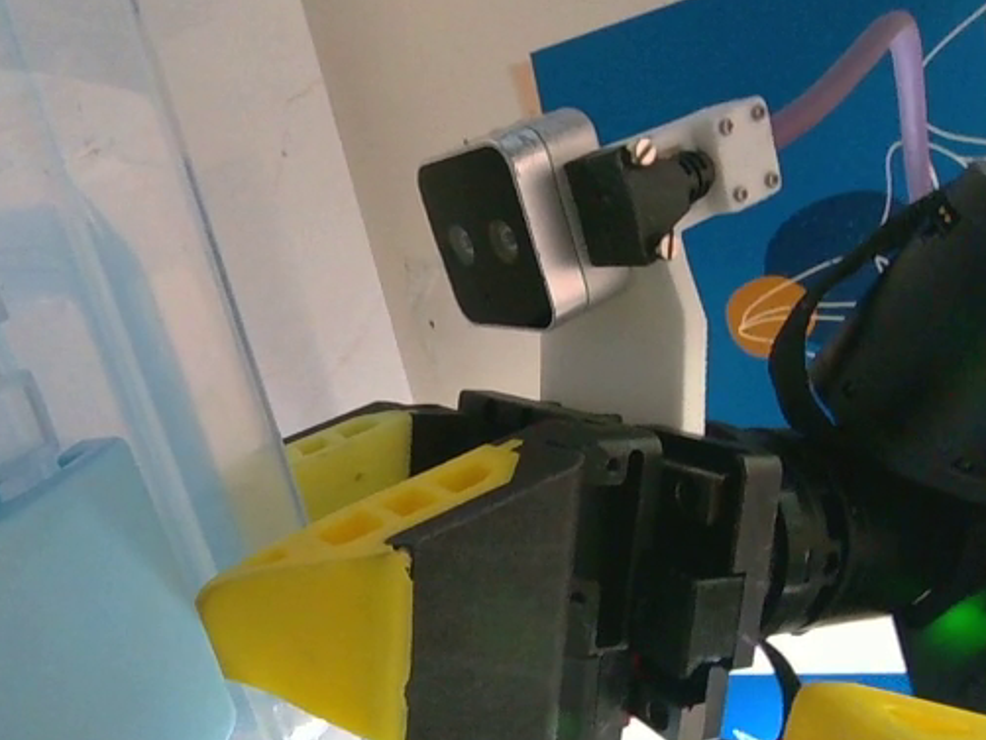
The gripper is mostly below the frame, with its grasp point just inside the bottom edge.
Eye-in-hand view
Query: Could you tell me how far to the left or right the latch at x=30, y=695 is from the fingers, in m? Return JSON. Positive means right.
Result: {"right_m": -0.041}
